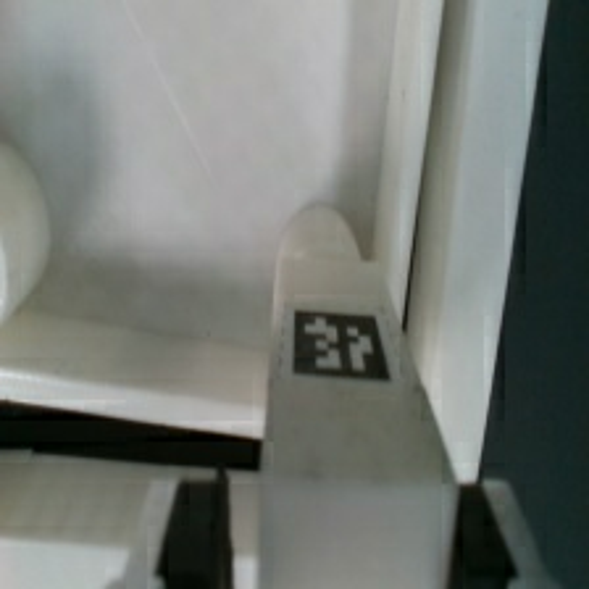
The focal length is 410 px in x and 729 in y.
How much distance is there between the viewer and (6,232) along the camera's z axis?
129 mm

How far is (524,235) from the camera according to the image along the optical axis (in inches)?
6.29

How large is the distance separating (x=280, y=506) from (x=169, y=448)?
122 millimetres

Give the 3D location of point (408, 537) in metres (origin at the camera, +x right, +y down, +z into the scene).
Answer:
(0.017, 0.022, 0.064)

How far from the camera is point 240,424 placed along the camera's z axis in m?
0.138

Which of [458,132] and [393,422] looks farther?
[458,132]

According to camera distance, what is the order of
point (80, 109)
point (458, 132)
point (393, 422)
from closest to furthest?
point (393, 422) → point (458, 132) → point (80, 109)

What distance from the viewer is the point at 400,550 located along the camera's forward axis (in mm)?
65

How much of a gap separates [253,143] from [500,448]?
4.97 inches

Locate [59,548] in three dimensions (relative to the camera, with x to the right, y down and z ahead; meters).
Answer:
(-0.083, 0.051, 0.145)

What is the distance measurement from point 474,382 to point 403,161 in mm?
49

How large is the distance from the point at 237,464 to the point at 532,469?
0.127m

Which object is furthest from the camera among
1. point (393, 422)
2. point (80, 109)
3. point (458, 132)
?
point (80, 109)

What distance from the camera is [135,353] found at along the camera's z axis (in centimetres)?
14.8

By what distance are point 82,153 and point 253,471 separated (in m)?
0.094

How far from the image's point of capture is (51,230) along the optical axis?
0.492 feet

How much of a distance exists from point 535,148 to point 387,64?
0.191 feet

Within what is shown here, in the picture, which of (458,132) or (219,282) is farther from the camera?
(219,282)

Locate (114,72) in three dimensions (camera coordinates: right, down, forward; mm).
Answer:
(-63, -42, 143)

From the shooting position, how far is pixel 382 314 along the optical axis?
0.100 metres

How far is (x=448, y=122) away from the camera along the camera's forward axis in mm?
123

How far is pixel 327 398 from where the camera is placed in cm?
7.6
